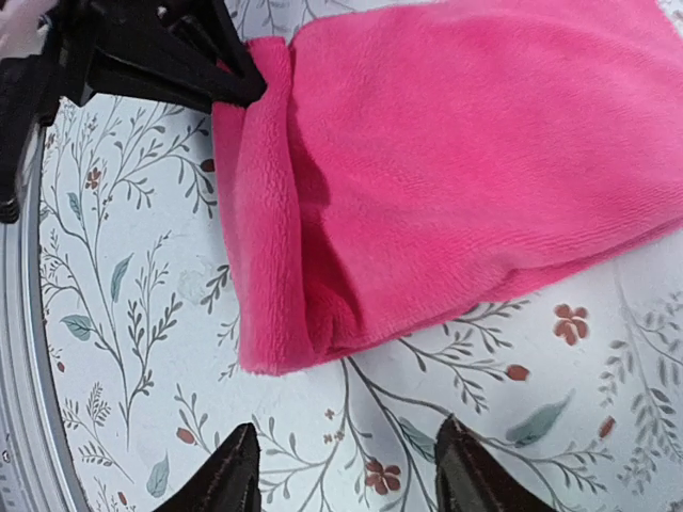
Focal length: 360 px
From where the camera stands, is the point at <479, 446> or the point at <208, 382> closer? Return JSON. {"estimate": "point at <479, 446>"}
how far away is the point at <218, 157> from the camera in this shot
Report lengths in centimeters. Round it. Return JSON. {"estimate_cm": 15}
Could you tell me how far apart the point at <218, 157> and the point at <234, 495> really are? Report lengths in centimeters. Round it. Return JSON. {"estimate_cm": 13}
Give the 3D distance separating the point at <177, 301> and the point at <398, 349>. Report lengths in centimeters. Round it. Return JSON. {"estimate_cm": 10}
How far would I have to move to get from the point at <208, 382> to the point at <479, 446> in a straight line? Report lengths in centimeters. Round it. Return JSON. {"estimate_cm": 12}
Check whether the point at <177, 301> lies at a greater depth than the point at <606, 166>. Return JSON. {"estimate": true}
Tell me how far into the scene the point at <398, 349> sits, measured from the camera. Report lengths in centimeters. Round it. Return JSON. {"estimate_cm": 13}
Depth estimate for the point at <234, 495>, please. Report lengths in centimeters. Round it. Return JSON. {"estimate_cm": 7}
